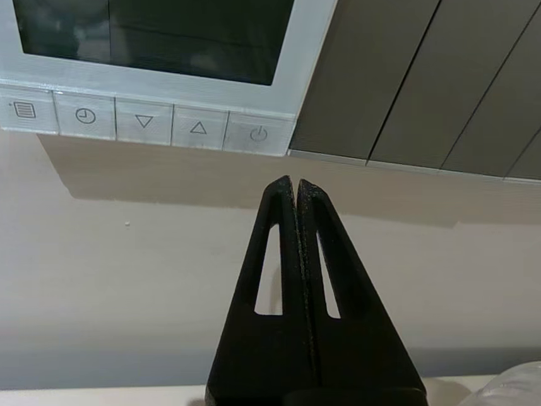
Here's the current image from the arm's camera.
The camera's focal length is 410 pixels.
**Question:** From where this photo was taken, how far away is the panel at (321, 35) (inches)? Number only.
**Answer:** 4.2

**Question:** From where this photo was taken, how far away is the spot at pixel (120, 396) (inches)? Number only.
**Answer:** 9.1

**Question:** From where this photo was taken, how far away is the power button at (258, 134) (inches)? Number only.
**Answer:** 5.0

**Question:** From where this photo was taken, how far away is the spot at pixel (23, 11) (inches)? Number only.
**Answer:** 3.7

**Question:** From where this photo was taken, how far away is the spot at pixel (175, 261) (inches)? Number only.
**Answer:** 7.8

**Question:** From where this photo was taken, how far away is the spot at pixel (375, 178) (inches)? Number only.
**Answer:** 6.8

